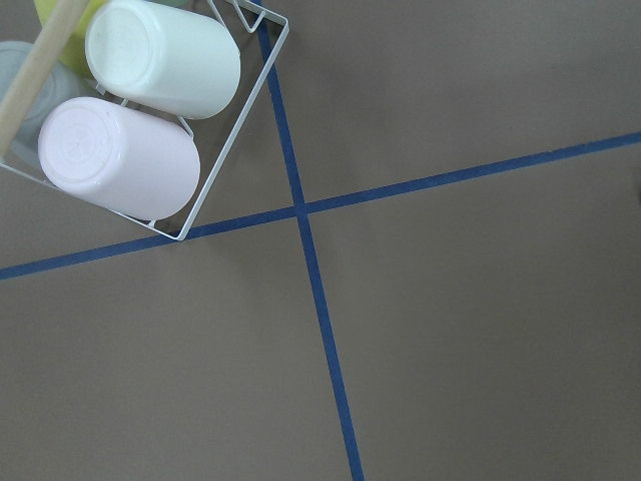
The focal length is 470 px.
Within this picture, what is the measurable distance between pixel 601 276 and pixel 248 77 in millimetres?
367

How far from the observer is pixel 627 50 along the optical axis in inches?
17.04

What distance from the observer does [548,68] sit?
0.432 metres

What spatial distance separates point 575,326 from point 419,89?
0.836 feet

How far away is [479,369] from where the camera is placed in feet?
1.342

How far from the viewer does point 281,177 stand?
0.426 meters

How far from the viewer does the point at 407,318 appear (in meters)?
0.414

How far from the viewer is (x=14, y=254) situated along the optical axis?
422 millimetres

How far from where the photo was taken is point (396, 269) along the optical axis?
1.370 ft

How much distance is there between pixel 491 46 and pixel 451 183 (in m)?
0.136

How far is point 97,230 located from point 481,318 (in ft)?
1.160

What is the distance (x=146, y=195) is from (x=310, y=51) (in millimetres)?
227

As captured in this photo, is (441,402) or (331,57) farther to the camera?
(331,57)

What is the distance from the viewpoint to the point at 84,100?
26.5 cm

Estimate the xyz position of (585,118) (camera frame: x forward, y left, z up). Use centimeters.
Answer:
(42.8, -24.3, 11.5)

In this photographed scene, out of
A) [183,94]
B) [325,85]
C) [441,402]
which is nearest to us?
[183,94]

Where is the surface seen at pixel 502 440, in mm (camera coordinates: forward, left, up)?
(404, -157, -171)

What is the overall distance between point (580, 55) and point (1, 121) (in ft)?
1.531

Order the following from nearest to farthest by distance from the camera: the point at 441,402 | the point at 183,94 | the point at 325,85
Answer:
1. the point at 183,94
2. the point at 441,402
3. the point at 325,85

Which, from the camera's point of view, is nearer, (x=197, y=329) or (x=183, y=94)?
(x=183, y=94)

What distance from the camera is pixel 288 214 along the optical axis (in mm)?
423

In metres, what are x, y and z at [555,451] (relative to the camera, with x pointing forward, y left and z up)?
(0.402, -0.203, -0.181)

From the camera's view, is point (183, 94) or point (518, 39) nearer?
point (183, 94)
